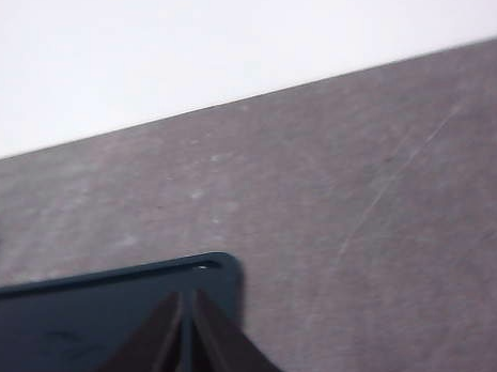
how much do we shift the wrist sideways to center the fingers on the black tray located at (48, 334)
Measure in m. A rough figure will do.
Relative to the jaws, the side-to-side position of the black tray located at (48, 334) is 0.10 m left.
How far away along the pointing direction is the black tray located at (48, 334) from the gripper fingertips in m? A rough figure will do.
The fingertips would come level with the black tray located at (48, 334) after a forward move of 0.19 m.
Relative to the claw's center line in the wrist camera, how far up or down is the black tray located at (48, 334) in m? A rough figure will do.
The TCP, moving up or down in the tool frame to center on the black tray located at (48, 334), needs to go 0.16 m down.
